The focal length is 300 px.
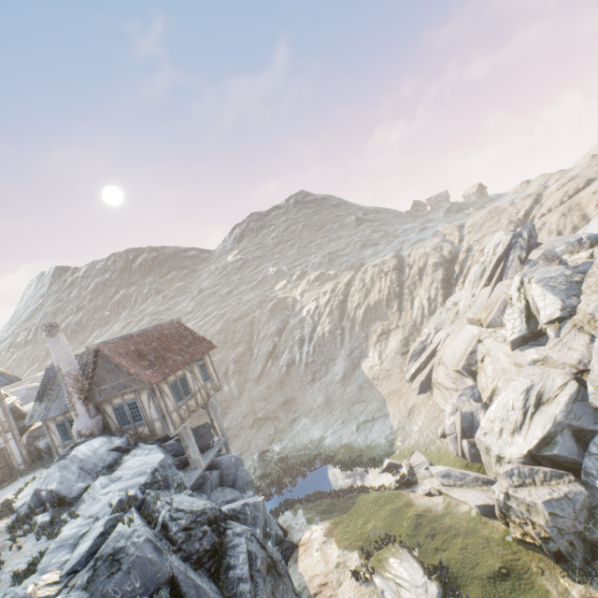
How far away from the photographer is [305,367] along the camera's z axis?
132 ft

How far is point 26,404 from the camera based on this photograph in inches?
1490

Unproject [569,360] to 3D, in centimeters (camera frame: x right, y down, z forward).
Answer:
(1443, 327, 1595)

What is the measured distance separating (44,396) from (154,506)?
14.4 metres

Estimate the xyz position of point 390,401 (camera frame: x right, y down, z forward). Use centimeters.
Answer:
(878, 986, 2881)

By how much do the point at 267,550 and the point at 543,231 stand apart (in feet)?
128

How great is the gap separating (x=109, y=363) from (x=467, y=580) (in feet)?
63.2

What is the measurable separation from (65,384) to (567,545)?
24.3m

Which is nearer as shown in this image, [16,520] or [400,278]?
[16,520]

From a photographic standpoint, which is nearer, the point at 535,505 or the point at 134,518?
the point at 134,518

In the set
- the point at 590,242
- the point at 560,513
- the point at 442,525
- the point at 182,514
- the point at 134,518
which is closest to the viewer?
the point at 134,518

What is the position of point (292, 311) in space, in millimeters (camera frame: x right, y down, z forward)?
(-1134, 2356, 55844)

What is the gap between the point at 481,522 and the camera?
14.5 m

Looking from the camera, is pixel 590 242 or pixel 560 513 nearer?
pixel 560 513

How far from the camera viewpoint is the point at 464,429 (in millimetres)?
20234

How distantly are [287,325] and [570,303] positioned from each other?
129 feet

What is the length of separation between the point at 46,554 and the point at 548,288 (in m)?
26.3

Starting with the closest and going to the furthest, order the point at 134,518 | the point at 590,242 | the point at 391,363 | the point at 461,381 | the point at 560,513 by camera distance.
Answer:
the point at 134,518 < the point at 560,513 < the point at 590,242 < the point at 461,381 < the point at 391,363

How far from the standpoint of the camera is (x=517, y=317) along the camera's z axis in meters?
20.0

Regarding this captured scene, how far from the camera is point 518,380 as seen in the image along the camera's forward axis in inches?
703

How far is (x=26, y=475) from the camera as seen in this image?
1895 centimetres

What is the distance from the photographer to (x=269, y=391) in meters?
38.8

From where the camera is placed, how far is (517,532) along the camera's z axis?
43.0ft
